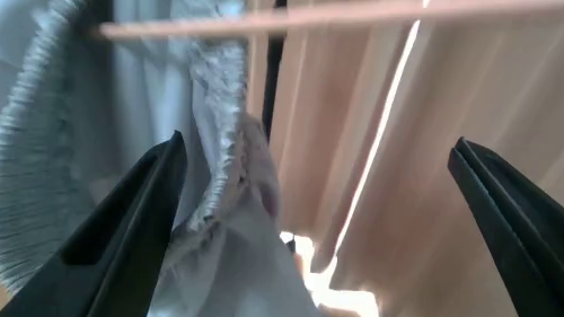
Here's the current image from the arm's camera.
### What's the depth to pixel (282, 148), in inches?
38.1 inches.

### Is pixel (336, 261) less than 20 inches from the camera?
No.

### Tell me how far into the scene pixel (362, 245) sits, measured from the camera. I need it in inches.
37.1 inches.

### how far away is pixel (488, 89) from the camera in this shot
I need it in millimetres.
554 millimetres.

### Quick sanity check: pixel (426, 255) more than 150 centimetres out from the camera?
No.

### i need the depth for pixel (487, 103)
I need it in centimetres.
56.7 centimetres.

